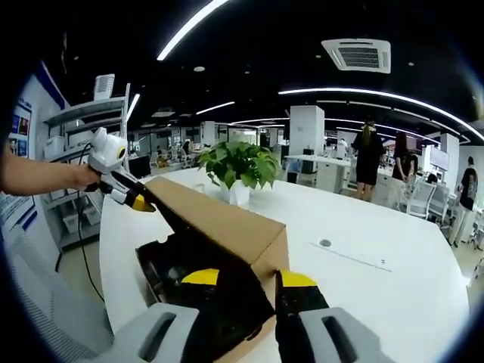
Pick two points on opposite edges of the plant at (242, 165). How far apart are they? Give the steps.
Real size ≈ 36.2 cm
Endpoints: (200, 165), (278, 165)
Size in pixels = 278 - 200 = 78 px
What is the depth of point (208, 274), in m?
0.093
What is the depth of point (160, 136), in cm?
554.8
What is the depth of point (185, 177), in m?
1.353
